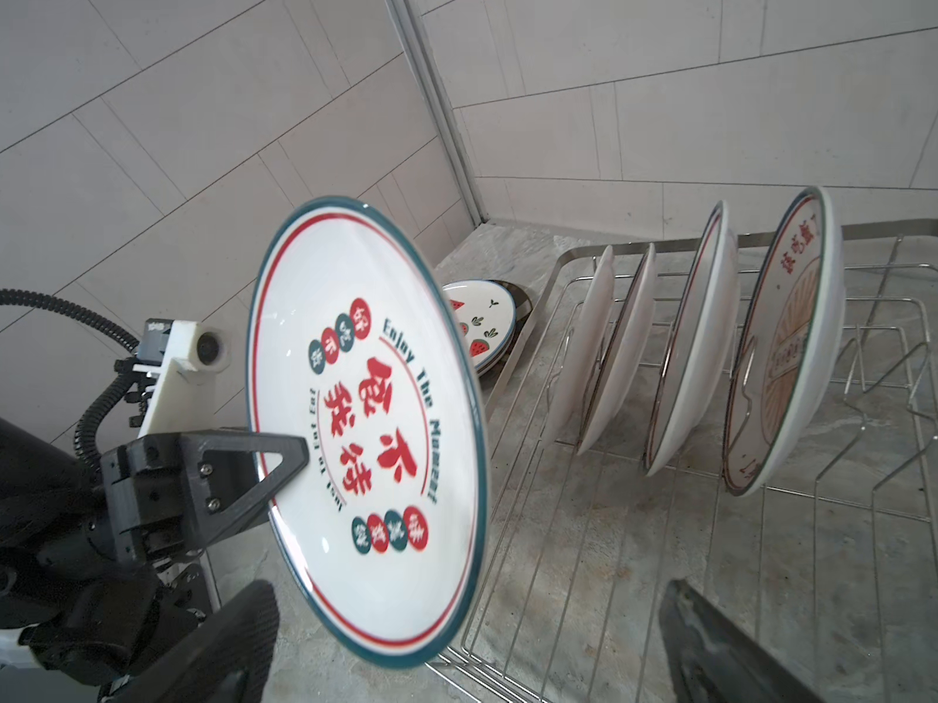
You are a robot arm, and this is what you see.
**Can you tell which is nearer the fingertips, the dish rack seen at 871,569 or the lettered plate seen at 359,359? Reply in plain English.**
Between the dish rack seen at 871,569 and the lettered plate seen at 359,359, the closer to the fingers is the lettered plate.

